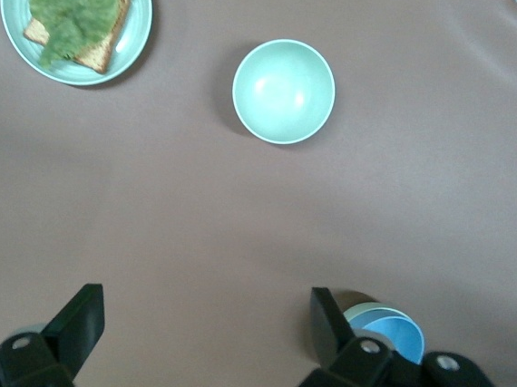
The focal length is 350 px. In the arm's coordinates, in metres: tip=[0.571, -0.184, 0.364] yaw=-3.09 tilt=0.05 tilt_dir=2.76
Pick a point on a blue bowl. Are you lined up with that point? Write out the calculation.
Blue bowl: pixel (284, 87)
Where the gripper would land: (212, 188)
Gap right in the picture ~ 0.106 m
Gap up in the picture ~ 0.146 m
Picture right, in the arm's axes = (cos(yaw), sin(yaw)) = (cos(-3.09), sin(-3.09)) = (-0.999, -0.052)
Picture up, in the arm's axes = (-sin(yaw), cos(yaw)) = (0.052, -0.999)
Move = gap right * picture right + gap up * picture up = 0.106 * (-0.999, -0.052) + 0.146 * (0.052, -0.999) = (-0.098, -0.151) m
Target = tip + move = (0.571, -0.184) + (-0.098, -0.151) = (0.473, -0.335) m
Distance to move = sqrt((-0.098)**2 + (-0.151)**2) = 0.180 m
Lined up (within 0.02 m)? 0.180 >= 0.02, so no
